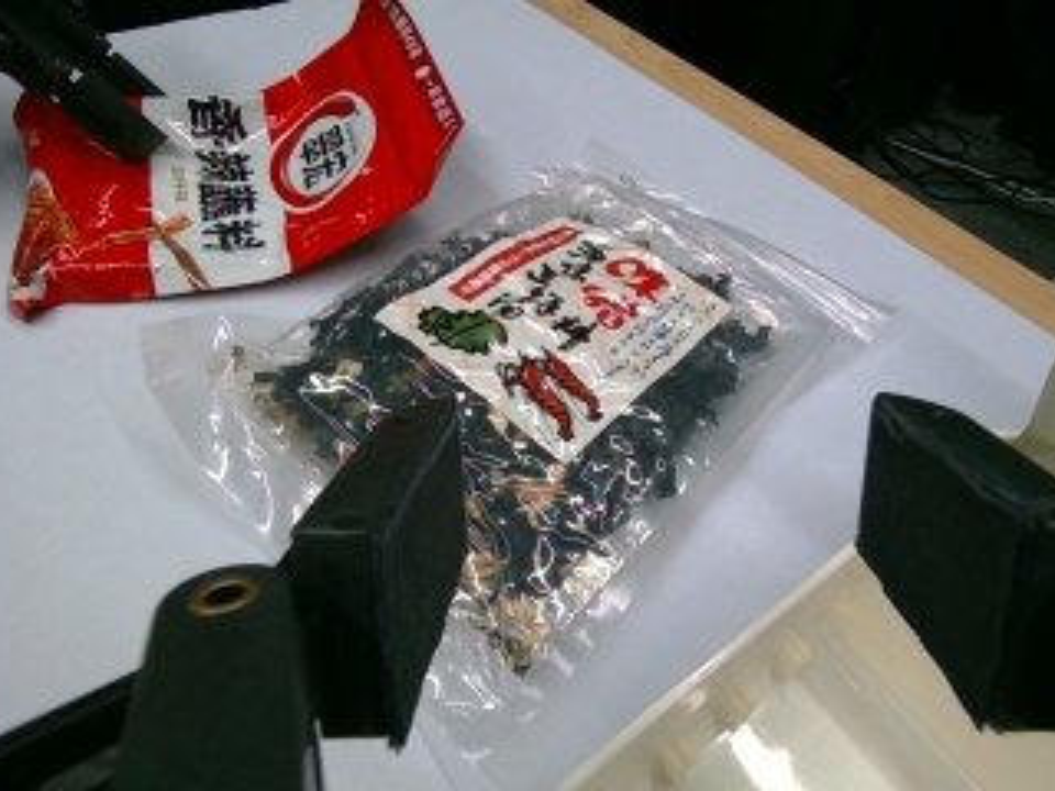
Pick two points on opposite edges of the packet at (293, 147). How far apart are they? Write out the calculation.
Real size ≈ 19.7 cm
Edge pixels: (25, 221), (454, 103)
Size in the image = √((454 - 25)² + (221 - 103)²) = 445 px
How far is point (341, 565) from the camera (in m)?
0.067
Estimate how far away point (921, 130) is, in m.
1.906
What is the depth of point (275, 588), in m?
0.066
